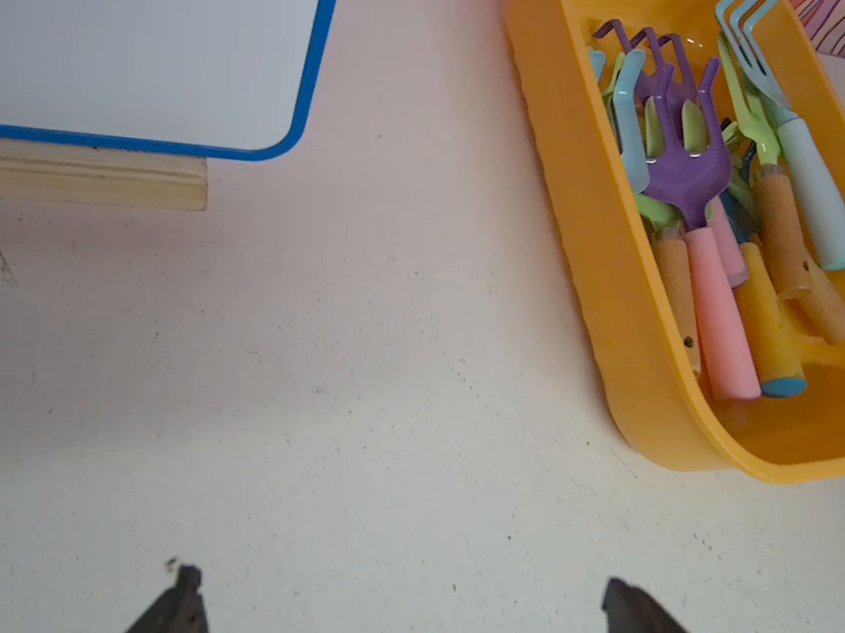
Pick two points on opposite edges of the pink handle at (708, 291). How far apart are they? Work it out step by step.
Physical size: about 10.4 cm
Opposite edges: (692, 231), (739, 399)
Apparent size = sqrt((739 - 692)^2 + (399 - 231)^2) = 174 px
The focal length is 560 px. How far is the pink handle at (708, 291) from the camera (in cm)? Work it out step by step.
Depth = focal length * physical size / apparent size = 560 * 10.4 / 174 = 33.5 cm
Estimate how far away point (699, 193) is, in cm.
37.7
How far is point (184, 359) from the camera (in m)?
0.235
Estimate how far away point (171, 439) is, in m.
0.222
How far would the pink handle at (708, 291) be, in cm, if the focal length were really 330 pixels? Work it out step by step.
Depth = focal length * physical size / apparent size = 330 * 10.4 / 174 = 19.7 cm
